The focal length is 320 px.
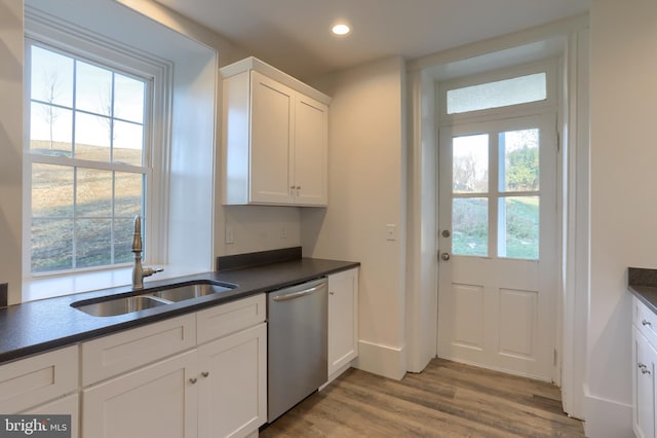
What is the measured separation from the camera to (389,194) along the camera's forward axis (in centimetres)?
257

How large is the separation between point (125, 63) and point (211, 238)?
130 centimetres

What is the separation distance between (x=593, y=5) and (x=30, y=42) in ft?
10.3

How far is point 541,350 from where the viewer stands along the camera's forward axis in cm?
250

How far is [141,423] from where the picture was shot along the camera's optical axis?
1.27 meters

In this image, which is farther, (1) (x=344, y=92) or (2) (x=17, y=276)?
(1) (x=344, y=92)

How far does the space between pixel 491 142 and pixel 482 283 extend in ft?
3.85

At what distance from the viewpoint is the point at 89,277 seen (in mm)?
1948

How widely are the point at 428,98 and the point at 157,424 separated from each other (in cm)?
284

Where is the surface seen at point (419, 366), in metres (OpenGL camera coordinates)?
(0.74, -1.20, -2.63)

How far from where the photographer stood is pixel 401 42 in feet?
7.75

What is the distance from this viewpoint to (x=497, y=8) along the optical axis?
196 centimetres

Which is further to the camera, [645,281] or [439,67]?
[439,67]

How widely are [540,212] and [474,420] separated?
1.56 metres

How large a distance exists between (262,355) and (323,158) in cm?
166

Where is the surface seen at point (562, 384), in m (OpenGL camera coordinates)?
(1.62, -1.14, -2.24)

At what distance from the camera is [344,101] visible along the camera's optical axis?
280cm

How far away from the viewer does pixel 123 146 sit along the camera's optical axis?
7.30 feet

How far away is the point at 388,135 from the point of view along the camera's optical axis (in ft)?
8.45

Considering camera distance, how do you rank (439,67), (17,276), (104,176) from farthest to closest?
(439,67), (104,176), (17,276)

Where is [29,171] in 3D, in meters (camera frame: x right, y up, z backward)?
(-1.66, 0.26, -1.79)

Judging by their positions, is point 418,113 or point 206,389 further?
point 418,113

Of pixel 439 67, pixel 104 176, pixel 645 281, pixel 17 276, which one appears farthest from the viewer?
pixel 439 67
